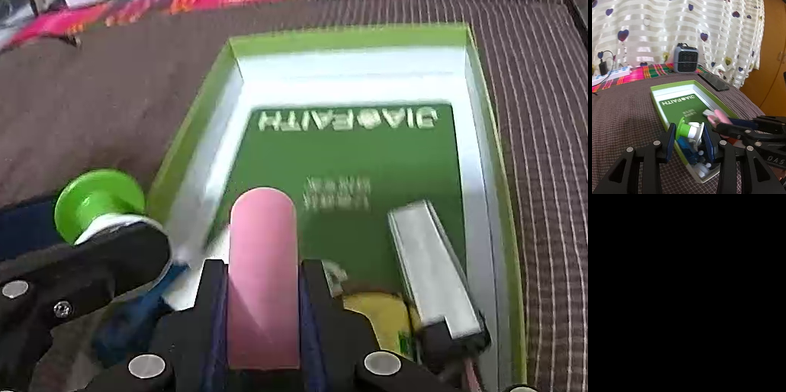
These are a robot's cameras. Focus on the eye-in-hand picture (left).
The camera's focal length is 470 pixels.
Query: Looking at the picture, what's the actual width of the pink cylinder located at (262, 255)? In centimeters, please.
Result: 1.7 centimeters
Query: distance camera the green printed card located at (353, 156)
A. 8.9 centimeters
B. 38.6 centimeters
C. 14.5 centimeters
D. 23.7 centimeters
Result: D
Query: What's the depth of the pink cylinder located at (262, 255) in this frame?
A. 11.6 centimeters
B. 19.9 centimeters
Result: A
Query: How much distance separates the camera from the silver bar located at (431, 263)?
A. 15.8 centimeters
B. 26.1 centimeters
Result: A
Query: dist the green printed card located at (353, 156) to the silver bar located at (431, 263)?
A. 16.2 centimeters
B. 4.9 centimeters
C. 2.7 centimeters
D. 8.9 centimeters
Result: D
